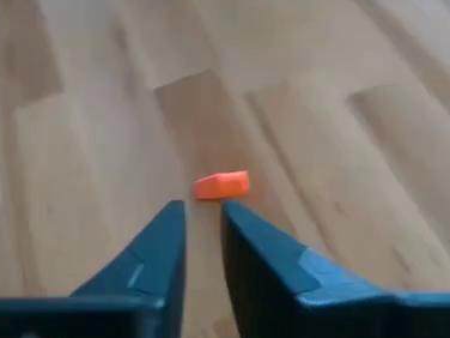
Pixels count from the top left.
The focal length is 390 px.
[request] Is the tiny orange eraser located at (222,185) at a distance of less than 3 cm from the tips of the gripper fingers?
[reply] No.
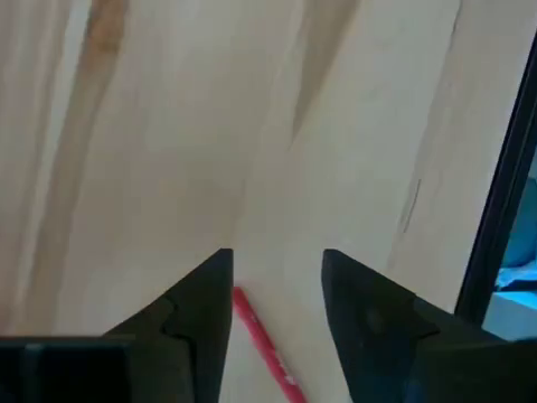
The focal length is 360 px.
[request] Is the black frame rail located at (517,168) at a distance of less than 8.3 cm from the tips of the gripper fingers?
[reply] No.
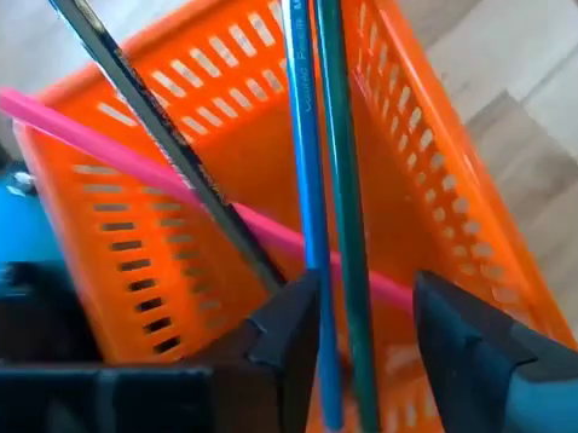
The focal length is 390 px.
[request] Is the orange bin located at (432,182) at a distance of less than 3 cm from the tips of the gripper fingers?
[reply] No.
